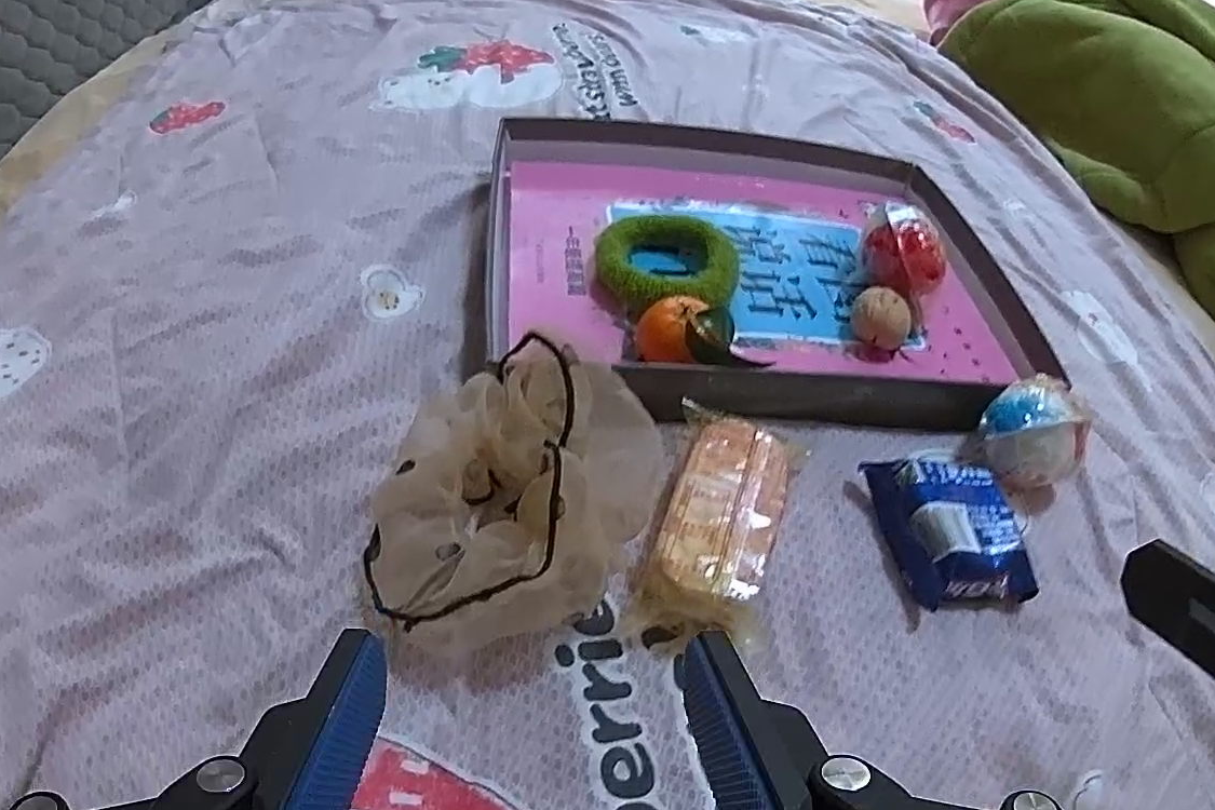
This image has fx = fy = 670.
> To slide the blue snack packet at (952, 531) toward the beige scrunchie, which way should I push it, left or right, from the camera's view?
left
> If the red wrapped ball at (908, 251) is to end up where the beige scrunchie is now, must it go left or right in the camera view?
left
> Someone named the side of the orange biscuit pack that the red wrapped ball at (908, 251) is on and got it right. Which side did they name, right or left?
right
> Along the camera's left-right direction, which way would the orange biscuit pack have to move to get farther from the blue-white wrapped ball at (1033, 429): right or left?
left
